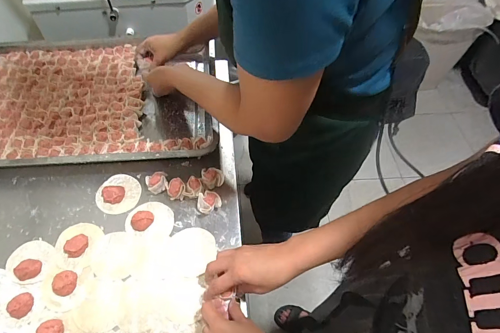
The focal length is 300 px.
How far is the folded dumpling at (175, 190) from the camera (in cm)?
55.1
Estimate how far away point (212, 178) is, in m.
0.545
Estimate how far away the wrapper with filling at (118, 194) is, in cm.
56.7
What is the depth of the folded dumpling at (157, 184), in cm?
56.3
